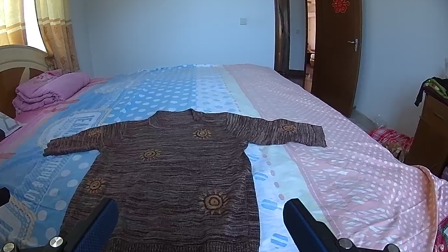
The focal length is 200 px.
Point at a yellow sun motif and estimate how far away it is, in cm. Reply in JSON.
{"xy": [152, 153], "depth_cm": 48.6}
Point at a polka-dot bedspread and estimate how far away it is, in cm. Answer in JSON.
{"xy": [356, 209], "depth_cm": 26.8}
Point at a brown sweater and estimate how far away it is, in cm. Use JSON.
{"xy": [177, 172], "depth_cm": 41.8}
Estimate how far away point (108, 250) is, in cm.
26.7
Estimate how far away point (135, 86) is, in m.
1.09
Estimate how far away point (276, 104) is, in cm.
73.7
